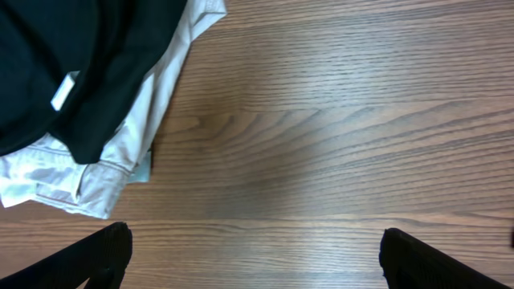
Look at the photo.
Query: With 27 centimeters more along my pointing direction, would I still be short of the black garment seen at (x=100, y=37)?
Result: No
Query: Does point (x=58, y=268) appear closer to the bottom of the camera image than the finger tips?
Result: Yes
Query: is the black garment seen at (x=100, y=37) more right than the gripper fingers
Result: No
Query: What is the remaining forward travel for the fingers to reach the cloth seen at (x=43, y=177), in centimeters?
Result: 13.3 centimeters
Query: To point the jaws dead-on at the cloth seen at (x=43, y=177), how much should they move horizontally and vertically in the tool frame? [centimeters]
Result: Left by 20.0 centimeters; down by 6.2 centimeters
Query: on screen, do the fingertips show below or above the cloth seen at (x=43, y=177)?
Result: Below
